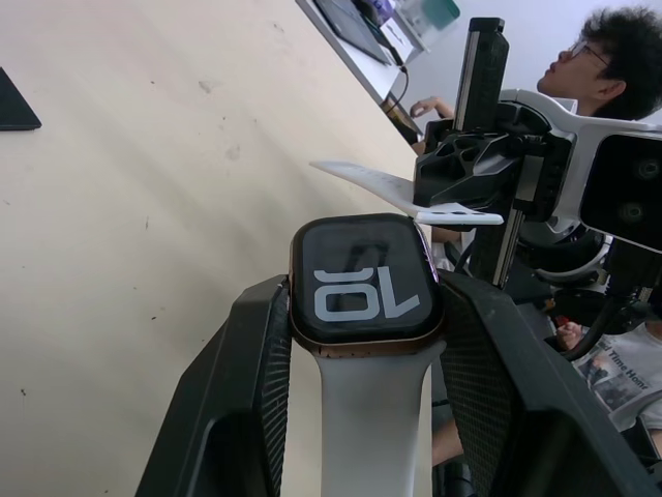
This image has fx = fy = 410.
distance from camera to the person at (621,51) in cm? No need to be exact. Leave out the unit.

89

the camera and the point at (569,200) more than 30 centimeters apart?

Nope.

nearer the camera? the point at (340,76) or the point at (76,364)

point at (76,364)

From this vantage point, how far off is the point at (97,146) in cm? No need to be exact. Leave out the unit.

18

Please report the distance between the lens and the point at (182,385). Give it in cm. No need to be exact. Leave out the unit.

6

Find the real distance, not the image one, between the point at (340,76) and the person at (621,51). Give it in cm. No need to be exact. Leave out the unit.

74

Checking: how far is the point at (347,295) from my camera right now in cm? No need to be exact. Leave out the unit.

9

